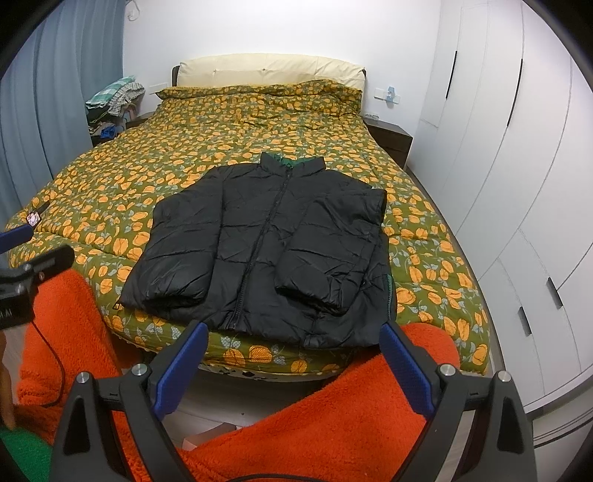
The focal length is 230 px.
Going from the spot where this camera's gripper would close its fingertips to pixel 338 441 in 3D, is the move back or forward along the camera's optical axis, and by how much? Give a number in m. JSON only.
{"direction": "forward", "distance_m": 0.063}

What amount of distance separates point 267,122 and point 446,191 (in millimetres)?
1376

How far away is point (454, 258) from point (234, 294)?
1.791 feet

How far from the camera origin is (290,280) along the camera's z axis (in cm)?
34.0

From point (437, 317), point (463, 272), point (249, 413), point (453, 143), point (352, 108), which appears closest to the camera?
point (437, 317)

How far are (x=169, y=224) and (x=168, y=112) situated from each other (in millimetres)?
1576

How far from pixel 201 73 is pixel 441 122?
2.066 m

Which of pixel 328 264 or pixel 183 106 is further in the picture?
pixel 183 106

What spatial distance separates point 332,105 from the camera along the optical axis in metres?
1.439

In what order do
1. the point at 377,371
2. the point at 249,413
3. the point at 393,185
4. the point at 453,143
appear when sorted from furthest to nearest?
the point at 453,143 → the point at 393,185 → the point at 249,413 → the point at 377,371

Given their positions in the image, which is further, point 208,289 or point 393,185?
point 393,185

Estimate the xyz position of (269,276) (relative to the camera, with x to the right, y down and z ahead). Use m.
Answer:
(-0.038, 0.033, 0.373)

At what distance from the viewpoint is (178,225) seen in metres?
0.447

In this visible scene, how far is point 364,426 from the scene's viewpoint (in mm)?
193

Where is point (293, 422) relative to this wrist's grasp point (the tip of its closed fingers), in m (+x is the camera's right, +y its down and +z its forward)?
(0.001, 0.184, 0.115)

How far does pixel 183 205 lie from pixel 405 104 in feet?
7.167

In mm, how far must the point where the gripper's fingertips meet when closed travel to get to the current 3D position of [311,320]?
212

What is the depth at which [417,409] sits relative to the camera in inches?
2.64

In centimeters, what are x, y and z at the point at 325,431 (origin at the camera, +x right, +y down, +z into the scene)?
(4.0, 20.9, 21.3)

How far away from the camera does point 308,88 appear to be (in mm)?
1413

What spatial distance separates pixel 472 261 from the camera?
107.5 cm

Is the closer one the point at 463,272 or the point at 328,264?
the point at 328,264

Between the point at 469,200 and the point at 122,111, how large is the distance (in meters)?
3.076

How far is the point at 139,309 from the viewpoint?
1.074ft

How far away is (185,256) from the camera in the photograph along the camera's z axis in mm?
364

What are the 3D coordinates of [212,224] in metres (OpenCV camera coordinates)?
(-0.167, -0.066, 0.458)

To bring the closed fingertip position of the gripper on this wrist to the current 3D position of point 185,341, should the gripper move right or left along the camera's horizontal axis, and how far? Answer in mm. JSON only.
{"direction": "left", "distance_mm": 52}
